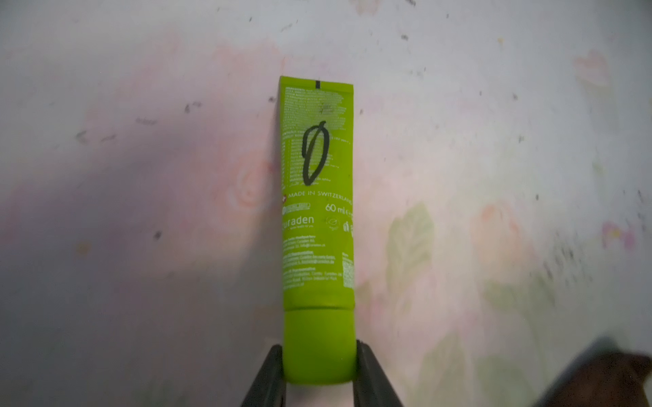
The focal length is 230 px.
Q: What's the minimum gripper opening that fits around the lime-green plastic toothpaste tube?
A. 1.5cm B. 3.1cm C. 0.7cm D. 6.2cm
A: B
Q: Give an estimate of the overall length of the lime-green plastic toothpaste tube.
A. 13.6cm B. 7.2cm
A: A
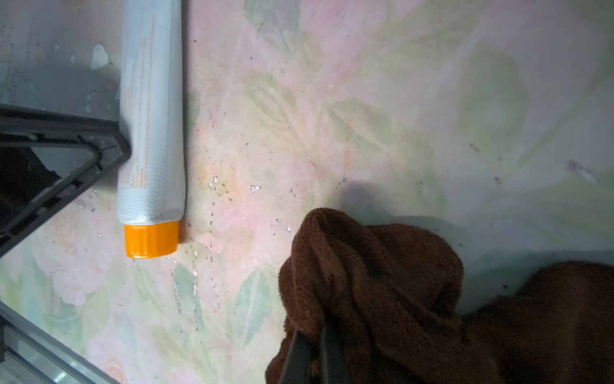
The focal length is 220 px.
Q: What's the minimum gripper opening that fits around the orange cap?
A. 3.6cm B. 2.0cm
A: B
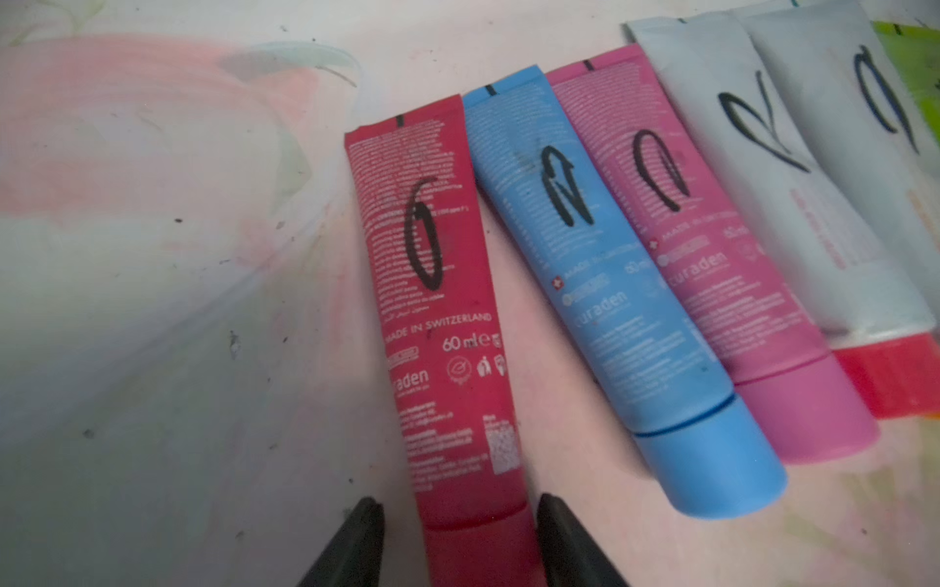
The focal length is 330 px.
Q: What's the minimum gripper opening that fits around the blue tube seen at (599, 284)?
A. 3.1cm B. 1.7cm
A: A
